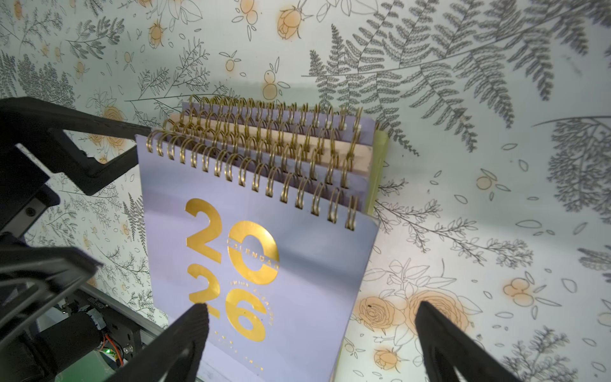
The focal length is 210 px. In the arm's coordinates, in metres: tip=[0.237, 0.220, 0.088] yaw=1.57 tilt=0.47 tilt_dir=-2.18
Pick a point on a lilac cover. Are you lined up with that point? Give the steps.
Lilac cover: at (310, 295)
Where the gripper would land: (321, 292)
Error right in the image ≈ -0.006 m
Error up in the image ≈ -0.003 m
Image right, in the arm's axes = (cos(yaw), sin(yaw)) = (cos(1.57), sin(1.57)) = (0.001, 1.000)
Image up, in the arm's axes = (-sin(yaw), cos(yaw)) = (-1.000, 0.001)
Move = error right · image right + error up · image up = -0.006 · (0.001, 1.000) + (-0.003) · (-1.000, 0.001) = (0.003, -0.006) m
Target = tip + move = (0.237, 0.220) + (0.003, -0.006) = (0.240, 0.214) m
Distance to move = √(0.003² + (-0.006)²) = 0.007 m
Lined up (within 0.02 m)? 0.007 < 0.02, so yes
